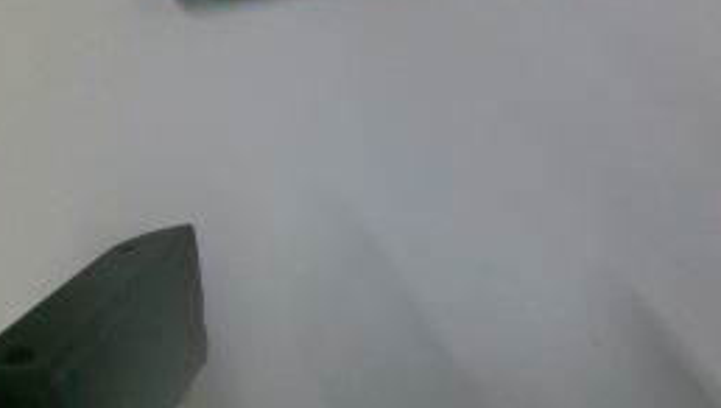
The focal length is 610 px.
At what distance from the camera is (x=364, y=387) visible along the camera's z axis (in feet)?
0.388

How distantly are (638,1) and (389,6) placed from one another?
6.6 centimetres

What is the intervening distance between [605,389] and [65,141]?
0.140m

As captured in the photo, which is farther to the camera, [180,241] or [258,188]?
[258,188]

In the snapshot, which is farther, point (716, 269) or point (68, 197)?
point (68, 197)

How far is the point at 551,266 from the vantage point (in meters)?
0.123

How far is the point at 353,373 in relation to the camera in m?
0.120

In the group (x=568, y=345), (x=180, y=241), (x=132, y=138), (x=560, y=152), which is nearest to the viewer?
(x=180, y=241)

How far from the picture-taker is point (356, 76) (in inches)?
6.13

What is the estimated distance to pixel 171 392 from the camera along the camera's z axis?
86mm

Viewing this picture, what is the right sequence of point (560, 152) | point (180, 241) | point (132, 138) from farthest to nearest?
1. point (132, 138)
2. point (560, 152)
3. point (180, 241)

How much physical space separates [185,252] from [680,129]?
111 millimetres

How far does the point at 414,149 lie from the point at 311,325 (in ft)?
0.154

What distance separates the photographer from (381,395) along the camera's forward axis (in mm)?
117

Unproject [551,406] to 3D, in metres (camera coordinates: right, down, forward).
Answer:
(0.036, 0.038, 0.110)

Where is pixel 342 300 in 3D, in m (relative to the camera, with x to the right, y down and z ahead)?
(-0.003, 0.020, 0.128)

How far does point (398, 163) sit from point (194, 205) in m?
0.048

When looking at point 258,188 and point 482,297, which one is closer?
point 482,297

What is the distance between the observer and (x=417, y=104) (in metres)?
0.148

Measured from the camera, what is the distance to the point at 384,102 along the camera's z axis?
0.150 m

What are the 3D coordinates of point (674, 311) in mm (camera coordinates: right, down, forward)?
(62, 21, 115)

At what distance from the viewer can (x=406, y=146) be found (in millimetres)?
143

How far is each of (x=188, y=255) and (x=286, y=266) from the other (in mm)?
44
